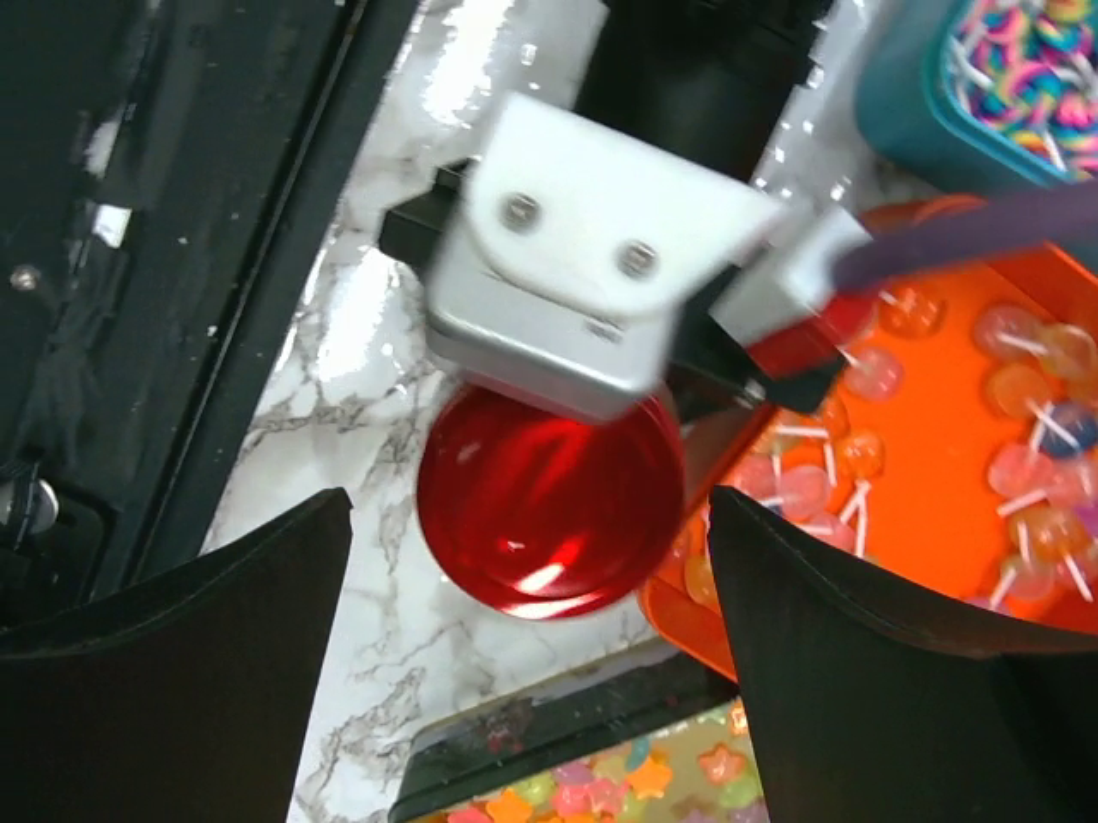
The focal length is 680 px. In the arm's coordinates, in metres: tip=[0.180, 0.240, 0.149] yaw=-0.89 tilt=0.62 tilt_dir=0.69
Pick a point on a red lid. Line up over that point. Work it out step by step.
Red lid: pixel (549, 506)
Spot straight below the gripper: (526, 499)
Gap right in the picture ~ 0.005 m
Gap up in the picture ~ -0.002 m
Picture right, in the arm's axes = (cos(yaw), sin(yaw)) = (cos(-0.89), sin(-0.89)) = (0.629, -0.777)
Picture up, in the arm's axes = (-sin(yaw), cos(yaw)) = (0.777, 0.629)
Move = gap right * picture right + gap up * picture up = 0.005 * (0.629, -0.777) + (-0.002) * (0.777, 0.629) = (0.002, -0.005) m
Target = tip + move = (0.180, 0.240) + (0.002, -0.005) = (0.182, 0.235) m
Length of the move = sqrt(0.002**2 + (-0.005)**2) = 0.005 m
Lined up already (within 0.02 m)? 0.005 < 0.02, so yes
